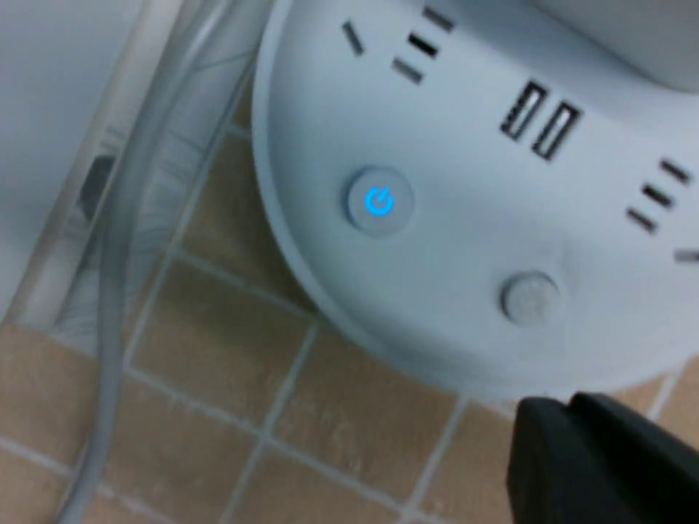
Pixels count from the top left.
From where this photo was taken, how far away is the point at column 626, row 357? I need it in centimetres.

Approximately 15.9 centimetres

Now determine: the point at column 332, row 435 or the blue button located at column 378, row 201, which is farther from the camera?

The point at column 332, row 435

The point at column 332, row 435 and the plain button located at column 529, row 296: distance? I need it in centimetres.

Approximately 7.3 centimetres

How far does the camera sit from the plain button located at column 529, row 296? I need it in centimetres.

Approximately 15.4 centimetres

Work out how far the point at column 466, row 204 is from the camera's viewpoint. I need it in centimetres.

Approximately 15.3 centimetres

What is the true 3D distance from the point at column 107, row 297 to the blue button located at column 378, row 201? I need it in centimetres.

Approximately 8.6 centimetres

I want the depth gap: how far behind the point at column 663, row 74 is the point at column 92, row 460? I need it in centimetres.

Approximately 5.1 centimetres

